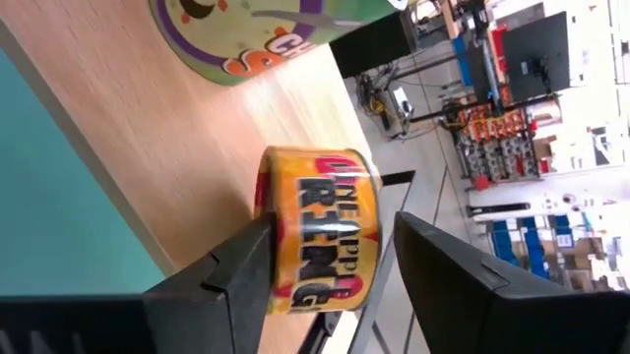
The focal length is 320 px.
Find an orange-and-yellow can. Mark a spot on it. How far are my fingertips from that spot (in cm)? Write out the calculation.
Where the fingertips would meet: at (344, 231), depth ≈ 10.9 cm
Orange-and-yellow can: at (320, 231), depth ≈ 10.0 cm
Ahead = object depth - fingertip depth = 10.0 - 10.9 = -0.9 cm
Right of the fingertips ≈ -0.8 cm
Down from the fingertips ≈ -0.1 cm
Distance = √(ahead² + right² + down²) = √((-0.9)² + (-0.8)² + (-0.1)²) = 1.2 cm
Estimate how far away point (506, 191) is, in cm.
476.2
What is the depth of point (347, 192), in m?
0.11
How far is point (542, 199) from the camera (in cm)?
450.5
